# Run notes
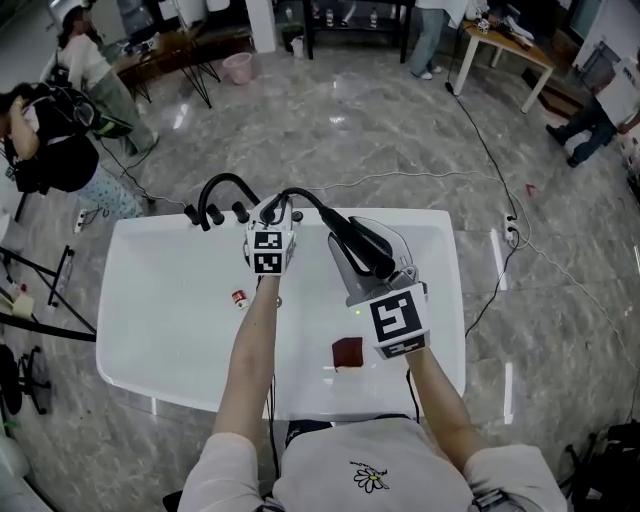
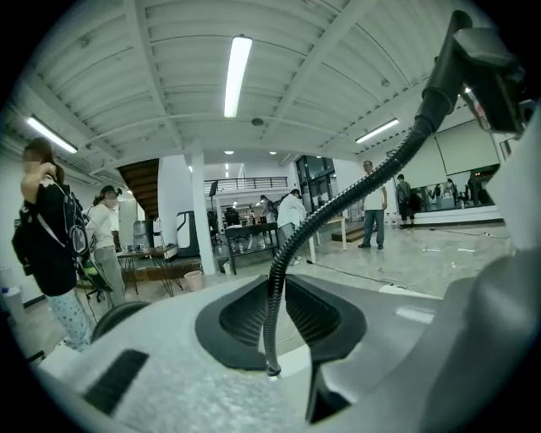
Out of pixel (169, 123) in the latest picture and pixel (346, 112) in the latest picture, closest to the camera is pixel (169, 123) in the latest picture.
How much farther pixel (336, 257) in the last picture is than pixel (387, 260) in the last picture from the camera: 2.2 ft.
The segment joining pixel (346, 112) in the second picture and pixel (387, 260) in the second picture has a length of 9.8 ft.
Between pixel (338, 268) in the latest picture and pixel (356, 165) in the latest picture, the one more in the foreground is pixel (338, 268) in the latest picture.
